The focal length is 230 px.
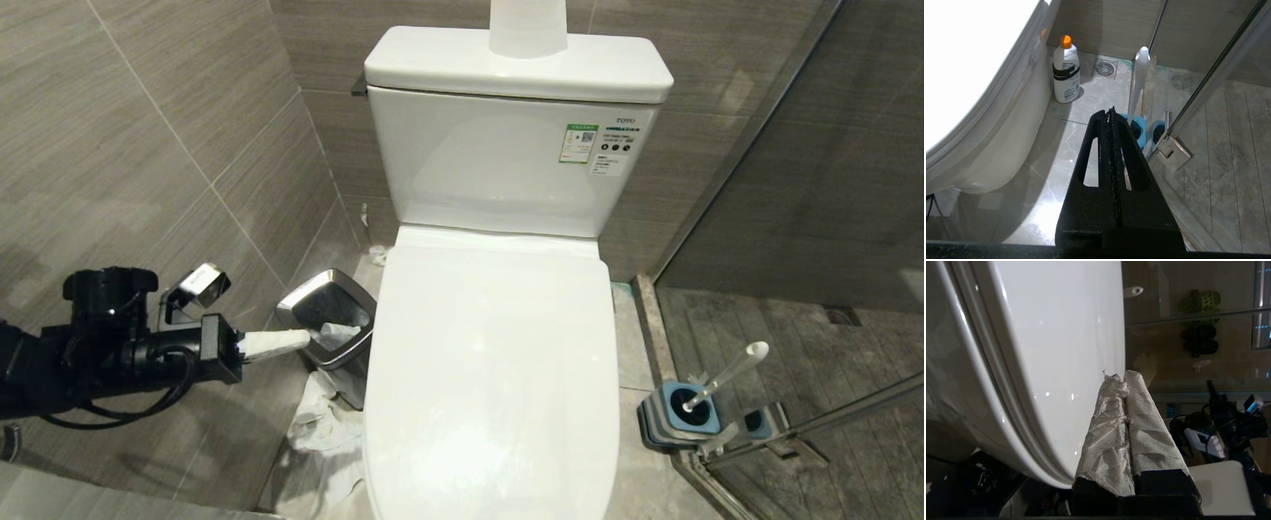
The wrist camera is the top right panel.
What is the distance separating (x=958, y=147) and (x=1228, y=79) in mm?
376

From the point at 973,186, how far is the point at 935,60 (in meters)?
0.328

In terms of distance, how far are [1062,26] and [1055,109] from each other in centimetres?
33.0

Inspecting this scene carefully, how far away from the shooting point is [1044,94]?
2.538 feet

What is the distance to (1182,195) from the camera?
0.671 m

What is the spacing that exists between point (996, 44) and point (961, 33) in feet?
0.241

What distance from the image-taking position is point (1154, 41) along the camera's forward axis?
838 mm

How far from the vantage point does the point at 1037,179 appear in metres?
0.692

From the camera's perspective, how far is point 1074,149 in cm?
75.2

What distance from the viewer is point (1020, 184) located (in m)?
0.678

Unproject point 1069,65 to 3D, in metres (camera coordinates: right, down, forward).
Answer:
(-0.089, -0.192, 0.686)

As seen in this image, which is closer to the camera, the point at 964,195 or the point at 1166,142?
the point at 1166,142

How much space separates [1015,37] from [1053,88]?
0.448 meters

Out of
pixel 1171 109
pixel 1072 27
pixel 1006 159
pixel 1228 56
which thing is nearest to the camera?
pixel 1228 56

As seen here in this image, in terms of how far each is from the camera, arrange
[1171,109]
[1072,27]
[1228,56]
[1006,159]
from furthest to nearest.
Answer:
[1072,27] > [1006,159] > [1171,109] > [1228,56]

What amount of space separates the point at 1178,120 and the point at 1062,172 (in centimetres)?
42.2

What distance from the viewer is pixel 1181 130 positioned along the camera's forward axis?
41.1 centimetres

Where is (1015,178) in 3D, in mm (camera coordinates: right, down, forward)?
(-251, 146, 682)

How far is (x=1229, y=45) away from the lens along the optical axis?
0.276 meters

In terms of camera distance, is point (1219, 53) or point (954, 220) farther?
point (954, 220)

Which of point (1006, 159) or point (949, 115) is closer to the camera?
point (949, 115)

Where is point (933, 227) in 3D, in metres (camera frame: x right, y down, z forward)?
(-0.454, 0.271, 0.607)

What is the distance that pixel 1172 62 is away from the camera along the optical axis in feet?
3.000
